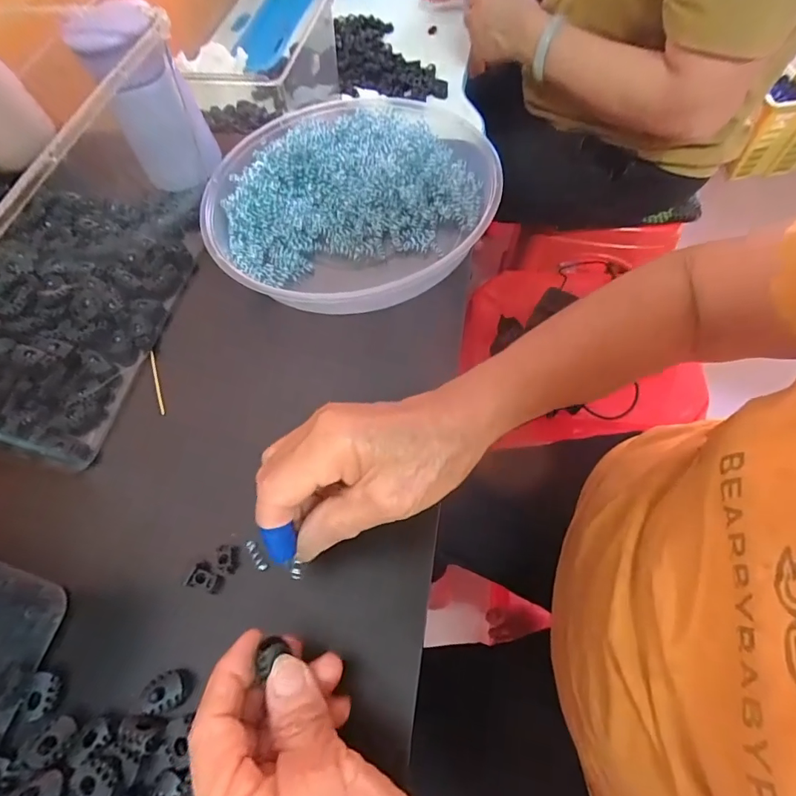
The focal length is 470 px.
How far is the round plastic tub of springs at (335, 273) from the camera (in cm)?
39.2
